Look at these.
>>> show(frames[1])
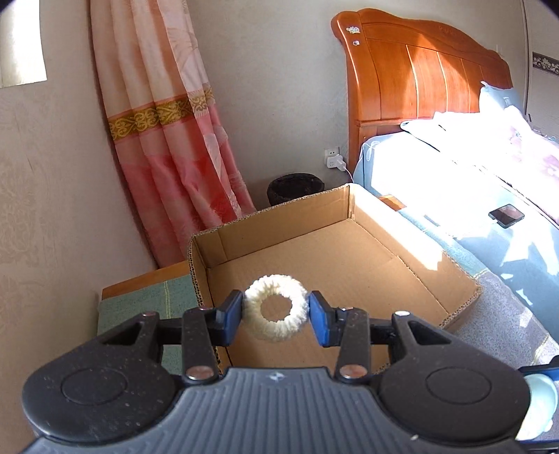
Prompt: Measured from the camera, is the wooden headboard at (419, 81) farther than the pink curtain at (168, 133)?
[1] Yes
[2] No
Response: 1

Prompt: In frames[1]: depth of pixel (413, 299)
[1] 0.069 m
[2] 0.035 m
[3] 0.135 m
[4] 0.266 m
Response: 4

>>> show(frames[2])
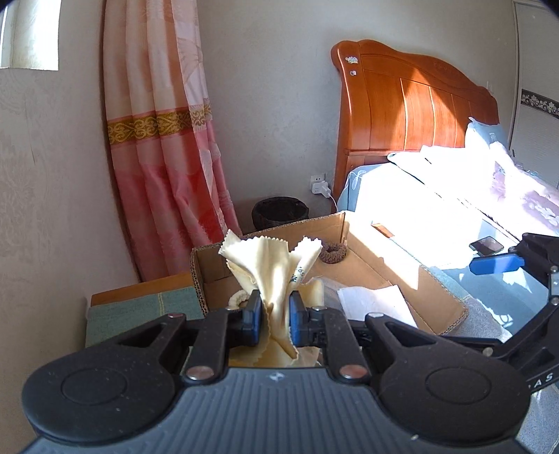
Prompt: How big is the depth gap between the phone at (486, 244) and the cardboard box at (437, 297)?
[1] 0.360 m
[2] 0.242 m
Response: 1

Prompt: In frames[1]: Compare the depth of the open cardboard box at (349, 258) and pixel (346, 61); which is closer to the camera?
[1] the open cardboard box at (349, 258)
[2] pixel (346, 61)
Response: 1

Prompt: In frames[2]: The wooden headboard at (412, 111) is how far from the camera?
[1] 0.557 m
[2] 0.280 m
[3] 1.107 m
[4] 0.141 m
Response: 3

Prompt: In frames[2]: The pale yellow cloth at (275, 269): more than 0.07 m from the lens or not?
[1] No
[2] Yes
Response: 2

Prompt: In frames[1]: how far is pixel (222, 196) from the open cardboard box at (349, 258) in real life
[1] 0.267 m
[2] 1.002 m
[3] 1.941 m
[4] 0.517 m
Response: 4

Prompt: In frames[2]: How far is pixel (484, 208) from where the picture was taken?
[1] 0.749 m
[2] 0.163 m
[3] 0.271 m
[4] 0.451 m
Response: 1

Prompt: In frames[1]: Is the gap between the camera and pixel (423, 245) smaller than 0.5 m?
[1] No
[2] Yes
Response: 2

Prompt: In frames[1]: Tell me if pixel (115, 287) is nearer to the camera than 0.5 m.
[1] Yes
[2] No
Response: 1

